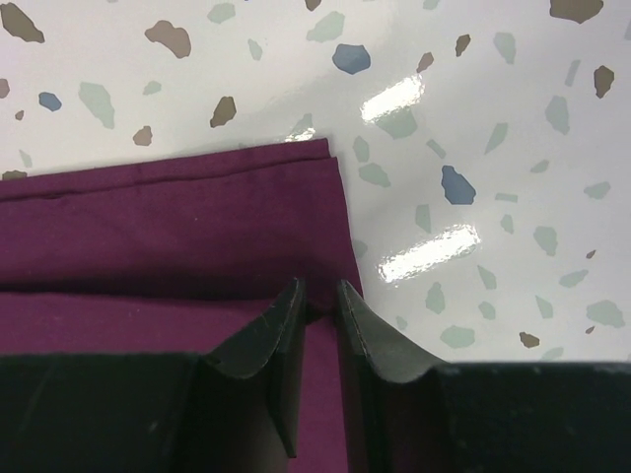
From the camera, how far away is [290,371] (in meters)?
0.082

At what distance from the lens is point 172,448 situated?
0.029 m

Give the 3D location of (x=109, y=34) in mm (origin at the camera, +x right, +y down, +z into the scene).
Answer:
(-89, -87, 160)

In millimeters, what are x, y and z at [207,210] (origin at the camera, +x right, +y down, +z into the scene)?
(-53, -15, 178)

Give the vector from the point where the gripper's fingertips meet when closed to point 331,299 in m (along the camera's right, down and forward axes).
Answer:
(0.005, 0.009, 0.039)

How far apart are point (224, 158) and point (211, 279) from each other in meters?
0.058

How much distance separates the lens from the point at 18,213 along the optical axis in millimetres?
178

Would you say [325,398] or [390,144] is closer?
[390,144]

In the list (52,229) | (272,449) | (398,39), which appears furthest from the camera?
(52,229)

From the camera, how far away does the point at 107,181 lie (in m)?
0.175

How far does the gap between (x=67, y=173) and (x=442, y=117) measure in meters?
0.170

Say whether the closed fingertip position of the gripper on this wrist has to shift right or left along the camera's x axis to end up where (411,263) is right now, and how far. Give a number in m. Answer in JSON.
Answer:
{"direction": "right", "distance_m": 0.044}

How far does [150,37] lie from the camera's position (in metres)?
0.160

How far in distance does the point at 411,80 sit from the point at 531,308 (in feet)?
0.419

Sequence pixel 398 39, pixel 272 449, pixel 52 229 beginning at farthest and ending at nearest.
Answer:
pixel 52 229 > pixel 398 39 > pixel 272 449

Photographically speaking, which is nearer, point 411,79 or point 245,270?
point 411,79

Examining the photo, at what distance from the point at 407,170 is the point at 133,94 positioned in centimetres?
12.5

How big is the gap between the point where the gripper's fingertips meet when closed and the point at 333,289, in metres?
0.039

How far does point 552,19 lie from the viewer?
158mm

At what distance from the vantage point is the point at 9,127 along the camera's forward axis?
6.74 inches

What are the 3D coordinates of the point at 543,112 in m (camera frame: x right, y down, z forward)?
(0.097, -0.057, 0.168)

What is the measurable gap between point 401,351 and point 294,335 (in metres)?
0.028

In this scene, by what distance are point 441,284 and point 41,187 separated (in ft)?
0.635

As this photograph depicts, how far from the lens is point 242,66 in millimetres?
164

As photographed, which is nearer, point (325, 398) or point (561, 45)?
point (561, 45)

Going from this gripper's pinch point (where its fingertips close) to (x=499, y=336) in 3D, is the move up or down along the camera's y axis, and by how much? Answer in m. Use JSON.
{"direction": "down", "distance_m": 0.031}

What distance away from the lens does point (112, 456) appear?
0.095 feet
